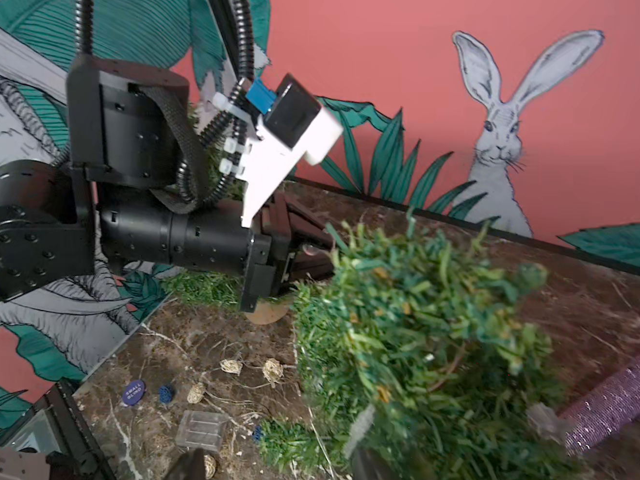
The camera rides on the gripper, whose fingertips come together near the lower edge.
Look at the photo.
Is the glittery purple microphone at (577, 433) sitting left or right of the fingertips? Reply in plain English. Relative to my fingers, the glittery purple microphone at (577, 433) is on my right.
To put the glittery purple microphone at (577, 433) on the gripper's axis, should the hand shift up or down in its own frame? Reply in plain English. For pointing at the glittery purple microphone at (577, 433), the required vertical shift in the gripper's frame is down.
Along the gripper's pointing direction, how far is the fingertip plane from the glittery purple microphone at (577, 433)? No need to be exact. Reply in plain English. Ignoring sideways offset, the glittery purple microphone at (577, 433) is ahead of the fingertips along the gripper's pointing direction by 20 cm.
